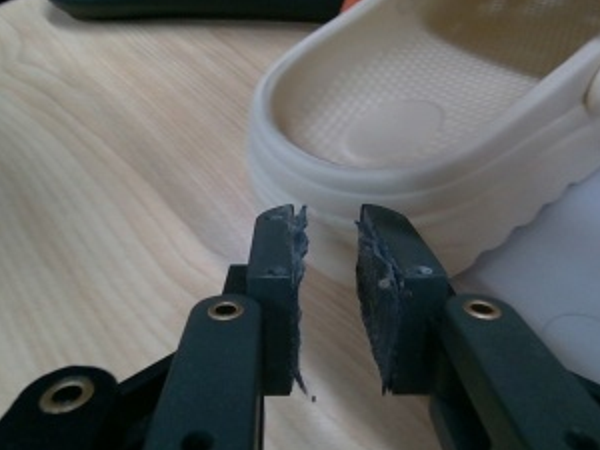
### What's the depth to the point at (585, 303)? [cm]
About 14 centimeters

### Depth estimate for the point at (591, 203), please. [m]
About 0.16 meters

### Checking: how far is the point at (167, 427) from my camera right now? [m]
About 0.05 meters

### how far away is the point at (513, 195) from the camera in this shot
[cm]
About 13 centimeters

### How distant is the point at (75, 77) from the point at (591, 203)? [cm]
About 27 centimeters

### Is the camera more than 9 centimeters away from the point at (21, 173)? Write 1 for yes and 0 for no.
1

